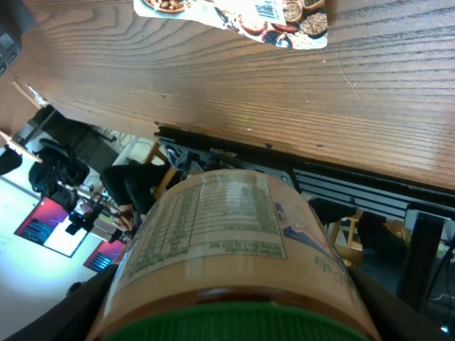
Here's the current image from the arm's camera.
1. If the snack bag near <282, 23> moves right, does it get farther from the gripper?
yes
2. Image-space vertical direction needed to move the lid near <255, 321> onto the snack bag near <282, 23>: up or down?
up
3. Answer farther or closer: relative to the camera, which way must the snack bag near <282, 23> move to reach the lid near <255, 321>?
closer
